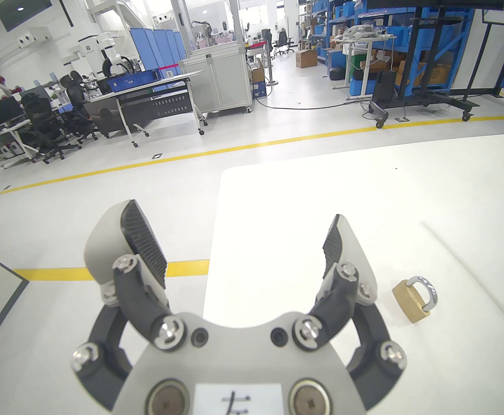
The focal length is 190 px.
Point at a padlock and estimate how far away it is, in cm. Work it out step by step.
Location: (412, 301)
Edges: (406, 279), (428, 315)
Apparent size = √((428 − 406)² + (315 − 279)²) = 42 px
True size ≈ 4.5 cm
Distance = focal length × true size / apparent size = 190 × 4.5 / 42 = 20.4 cm
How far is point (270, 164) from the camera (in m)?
0.515
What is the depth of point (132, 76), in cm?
244.1
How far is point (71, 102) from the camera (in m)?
3.114
